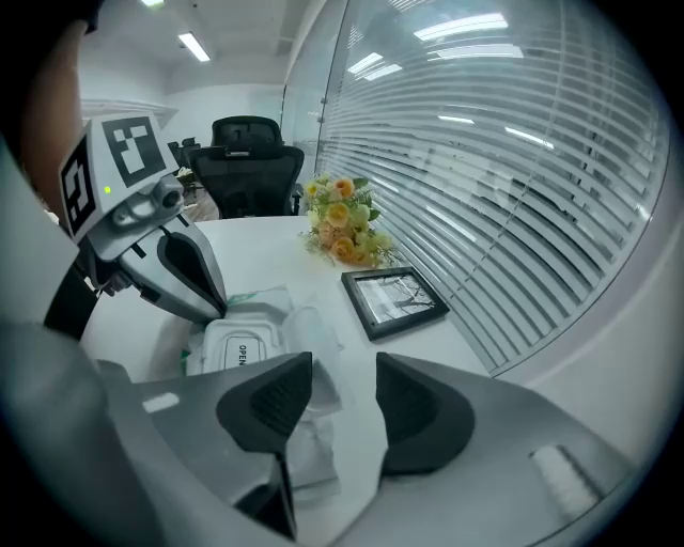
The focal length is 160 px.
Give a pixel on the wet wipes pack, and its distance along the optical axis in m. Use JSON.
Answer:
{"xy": [241, 347], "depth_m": 0.118}

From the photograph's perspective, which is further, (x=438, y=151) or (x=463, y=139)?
(x=438, y=151)

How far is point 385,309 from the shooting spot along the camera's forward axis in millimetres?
233

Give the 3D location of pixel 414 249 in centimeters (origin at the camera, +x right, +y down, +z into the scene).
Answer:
(16.9, -5.4, 36.4)

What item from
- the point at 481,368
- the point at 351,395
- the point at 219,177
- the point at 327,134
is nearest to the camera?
the point at 351,395

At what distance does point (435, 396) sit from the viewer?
5.5 cm

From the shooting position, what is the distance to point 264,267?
25.8cm

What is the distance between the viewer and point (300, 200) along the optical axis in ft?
3.925

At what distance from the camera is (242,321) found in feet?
0.451

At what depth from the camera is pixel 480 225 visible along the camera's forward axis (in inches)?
8.63

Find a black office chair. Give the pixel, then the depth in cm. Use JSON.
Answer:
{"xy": [251, 160], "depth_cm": 56.8}

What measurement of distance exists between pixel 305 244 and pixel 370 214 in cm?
15.1

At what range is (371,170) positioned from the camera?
0.456m

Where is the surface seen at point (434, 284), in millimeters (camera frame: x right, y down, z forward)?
(196, 27, 319)

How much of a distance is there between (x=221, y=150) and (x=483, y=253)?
0.900 m

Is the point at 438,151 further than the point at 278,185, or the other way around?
the point at 278,185

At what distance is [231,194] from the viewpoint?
0.680m

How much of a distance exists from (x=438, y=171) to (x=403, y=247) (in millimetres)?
193
